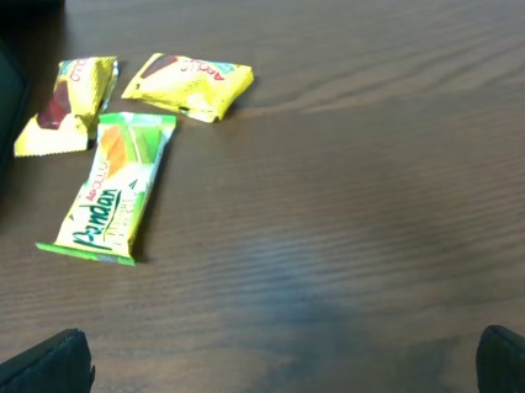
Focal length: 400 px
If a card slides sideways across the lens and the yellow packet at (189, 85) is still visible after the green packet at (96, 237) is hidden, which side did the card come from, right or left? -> left
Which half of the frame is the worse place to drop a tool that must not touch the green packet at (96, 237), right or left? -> left
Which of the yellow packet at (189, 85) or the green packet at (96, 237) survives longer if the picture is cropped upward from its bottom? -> the yellow packet
